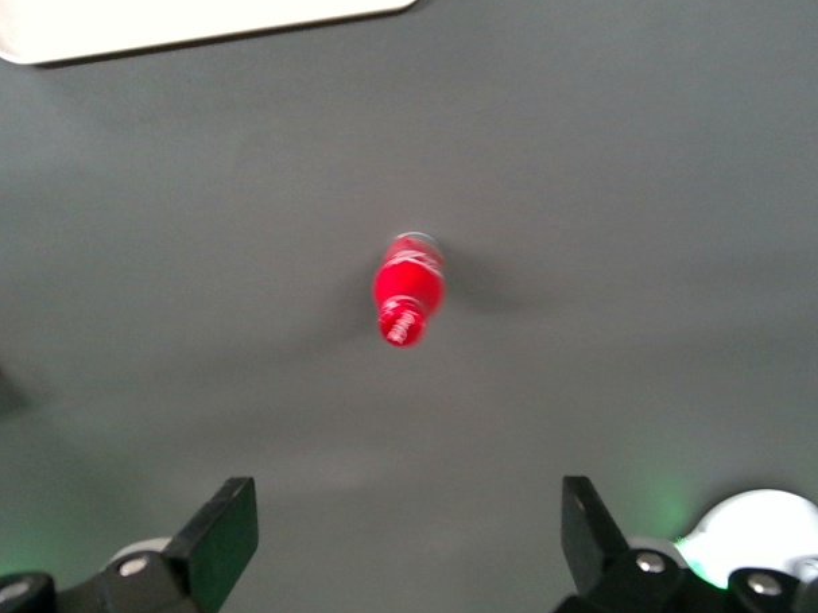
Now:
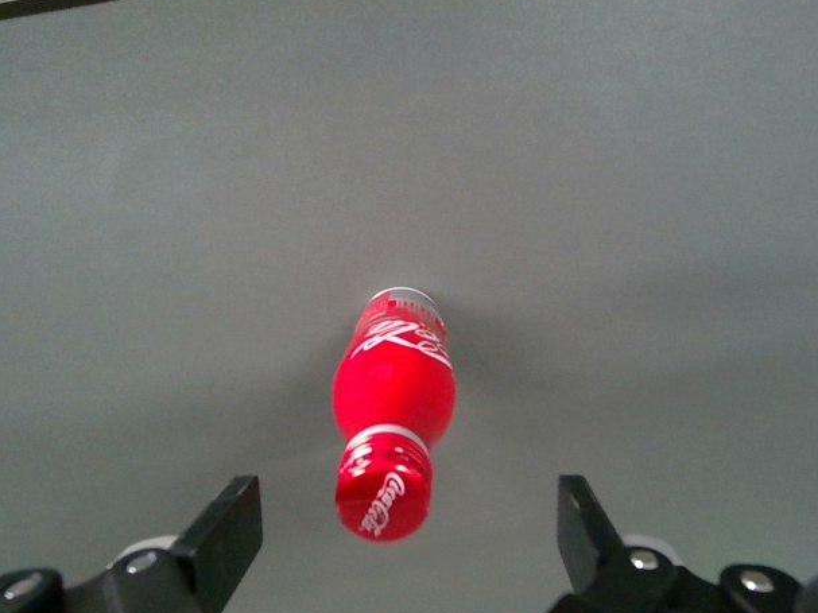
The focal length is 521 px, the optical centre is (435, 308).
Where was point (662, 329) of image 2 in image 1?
[577, 272]
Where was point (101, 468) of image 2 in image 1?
[211, 342]
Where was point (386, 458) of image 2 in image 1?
[389, 314]
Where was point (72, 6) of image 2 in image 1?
[210, 51]
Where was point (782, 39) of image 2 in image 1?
[663, 85]
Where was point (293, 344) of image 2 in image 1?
[336, 269]
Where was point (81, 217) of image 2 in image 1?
[208, 182]
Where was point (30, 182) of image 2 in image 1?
[178, 158]
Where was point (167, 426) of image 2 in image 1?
[254, 317]
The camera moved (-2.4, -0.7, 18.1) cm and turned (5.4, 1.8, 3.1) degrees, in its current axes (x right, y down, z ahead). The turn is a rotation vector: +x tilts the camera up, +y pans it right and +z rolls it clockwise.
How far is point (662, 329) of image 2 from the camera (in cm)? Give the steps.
Match in image 1: (577, 272)
Lens distortion: small
Without the rotation = (577, 272) rotated by (-5.4, -1.8, -3.1) degrees = (558, 314)
Disparity in x = 558 - 662 = -104 px
Pixels from centre = 558 - 435 = 123 px
Depth = (focal length * move right - pixels from centre * move ahead) / disparity = (521 * (-2.4) - 123 * 18.1) / (-104) = (-1250.4 - 2226.3) / (-104) = -3476.7 / (-104) = 33.4 cm
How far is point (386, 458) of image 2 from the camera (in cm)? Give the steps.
Match in image 1: (389, 314)
Lens distortion: small
Without the rotation = (389, 314) rotated by (-5.4, -1.8, -3.1) degrees = (374, 366)
Disparity in y = 366 - 458 = -92 px
Pixels from centre = 366 - 308 = 58 px
Depth = (focal length * move down - pixels from centre * move ahead) / disparity = (521 * (-0.7) - 58 * 18.1) / (-92) = (-364.7 - 1049.8) / (-92) = -1414.5 / (-92) = 15.4 cm
